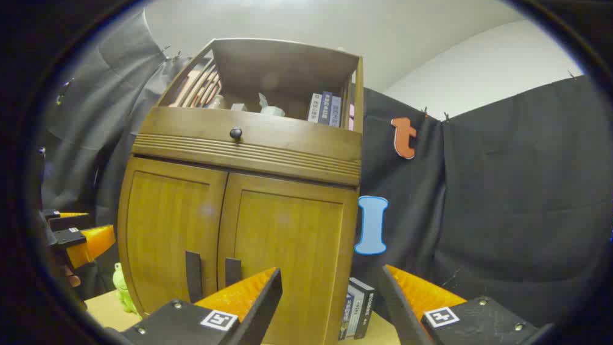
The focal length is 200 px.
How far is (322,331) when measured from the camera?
0.311 m

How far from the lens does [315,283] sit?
34.4 cm

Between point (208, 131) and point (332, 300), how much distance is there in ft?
1.666

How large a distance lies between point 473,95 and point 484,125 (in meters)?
0.356

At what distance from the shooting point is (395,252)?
2.769 ft

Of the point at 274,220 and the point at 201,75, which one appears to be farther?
the point at 201,75

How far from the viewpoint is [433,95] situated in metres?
1.262

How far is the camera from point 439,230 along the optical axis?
78.1 centimetres

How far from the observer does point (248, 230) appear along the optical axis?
35.6 cm

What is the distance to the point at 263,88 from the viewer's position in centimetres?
92.6

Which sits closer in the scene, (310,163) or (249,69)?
(310,163)

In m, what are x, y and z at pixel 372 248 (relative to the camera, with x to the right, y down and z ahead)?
(0.325, 0.432, 0.868)

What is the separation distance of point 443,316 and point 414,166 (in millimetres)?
1118

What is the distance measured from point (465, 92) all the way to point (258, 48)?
134.0 centimetres

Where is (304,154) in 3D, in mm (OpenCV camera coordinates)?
(-4, -43, 416)

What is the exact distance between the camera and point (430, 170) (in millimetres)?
958

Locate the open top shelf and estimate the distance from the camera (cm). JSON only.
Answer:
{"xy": [279, 87], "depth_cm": 90.9}

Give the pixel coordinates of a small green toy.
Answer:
[121,291]
